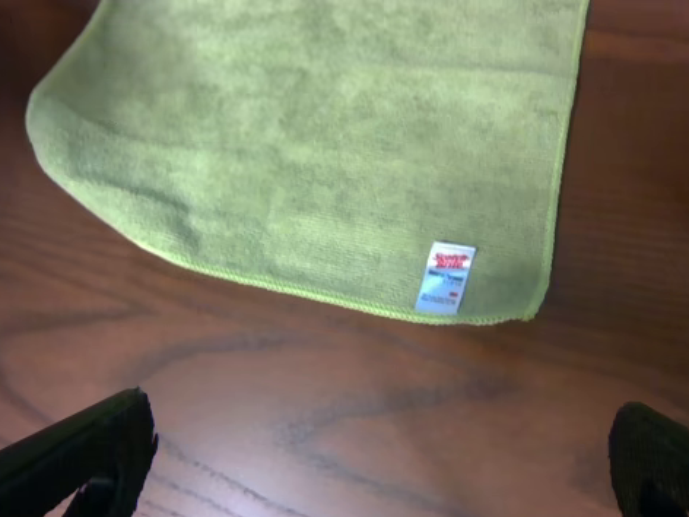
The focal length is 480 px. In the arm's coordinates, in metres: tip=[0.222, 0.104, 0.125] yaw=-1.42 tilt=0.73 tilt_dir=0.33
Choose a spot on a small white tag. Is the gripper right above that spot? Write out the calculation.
Small white tag: at (450, 256)
Going straight down, the gripper lands at: (425, 415)
Offset right in the image ≈ 0.014 m
Offset up in the image ≈ 0.075 m
Image right, in the arm's axes = (cos(yaw), sin(yaw)) = (cos(-1.42), sin(-1.42)) = (0.150, -0.989)
Image up, in the arm's axes = (-sin(yaw), cos(yaw)) = (0.989, 0.150)
Move = offset right * image right + offset up * image up = 0.014 * (0.150, -0.989) + 0.075 * (0.989, 0.150) = (0.076, -0.003) m
Target = tip + move = (0.222, 0.104) + (0.076, -0.003) = (0.298, 0.101) m
Length of the move = sqrt(0.076^2 + (-0.003)^2) = 0.076 m
Lined up (within 0.02 m)? 0.076 >= 0.02, so no
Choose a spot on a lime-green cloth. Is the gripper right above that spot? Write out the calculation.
Lime-green cloth: at (294, 138)
Going straight down, the gripper lands at: (425, 415)
Offset right in the image ≈ -0.070 m
Offset up in the image ≈ 0.147 m
Image right, in the arm's axes = (cos(yaw), sin(yaw)) = (cos(-1.42), sin(-1.42)) = (0.150, -0.989)
Image up, in the arm's axes = (-sin(yaw), cos(yaw)) = (0.989, 0.150)
Move = offset right * image right + offset up * image up = -0.070 * (0.150, -0.989) + 0.147 * (0.989, 0.150) = (0.135, 0.091) m
Target = tip + move = (0.222, 0.104) + (0.135, 0.091) = (0.357, 0.195) m
Length of the move = sqrt(0.135^2 + 0.091^2) = 0.163 m
Lined up (within 0.02 m)? 0.163 >= 0.02, so no
